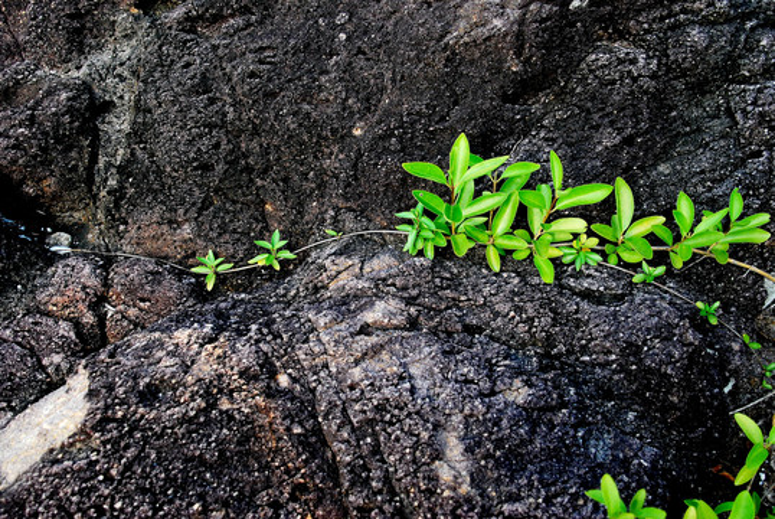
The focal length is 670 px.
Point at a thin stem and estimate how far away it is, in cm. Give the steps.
Location: (124, 255)
Endpoints: (61, 248), (187, 268)
Size in the image = √((187 - 61)² + (268 - 248)²) = 128 px
Physical size ≈ 10.7 cm
Distance from the camera = focal length · physical size / size in the image = 670 · 10.7 / 128 = 56.0 cm
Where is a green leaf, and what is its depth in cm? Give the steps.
Location: (582, 195)
Endpoints: (546, 208), (612, 188)
Size in the image = √((612 - 546)² + (208 - 188)²) = 69 px
Physical size ≈ 4.6 cm
Distance from the camera = focal length · physical size / size in the image = 670 · 4.6 / 69 = 44.7 cm
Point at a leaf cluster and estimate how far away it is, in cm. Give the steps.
Location: (552, 224)
Endpoints: (396, 215), (768, 238)
Size in the image = √((768 - 396)² + (238 - 215)²) = 373 px
Physical size ≈ 25.5 cm
Distance from the camera = focal length · physical size / size in the image = 670 · 25.5 / 373 = 45.8 cm
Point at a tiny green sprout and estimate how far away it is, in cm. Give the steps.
Location: (272, 251)
Endpoints: (249, 263), (287, 242)
Size in the image = √((287 - 249)² + (263 - 242)²) = 43 px
Physical size ≈ 3.3 cm
Distance from the camera = focal length · physical size / size in the image = 670 · 3.3 / 43 = 51.4 cm
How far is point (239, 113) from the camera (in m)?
0.542
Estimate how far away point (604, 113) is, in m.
0.493
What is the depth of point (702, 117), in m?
0.486
